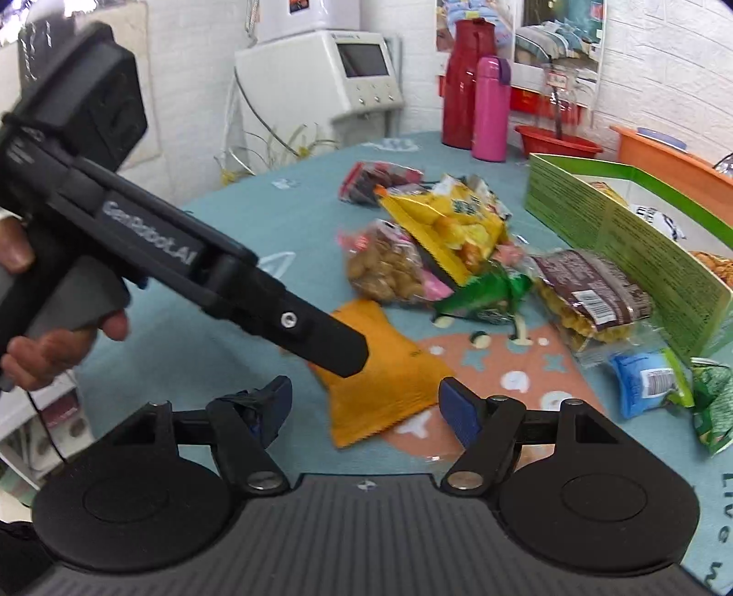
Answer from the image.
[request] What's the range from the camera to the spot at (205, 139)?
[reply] about 925 millimeters
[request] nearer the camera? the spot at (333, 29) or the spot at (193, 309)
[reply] the spot at (193, 309)
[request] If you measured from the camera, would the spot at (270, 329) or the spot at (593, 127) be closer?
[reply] the spot at (270, 329)
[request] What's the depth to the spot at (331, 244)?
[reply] about 314 millimeters
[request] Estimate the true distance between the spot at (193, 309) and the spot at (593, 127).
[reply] about 783 millimeters
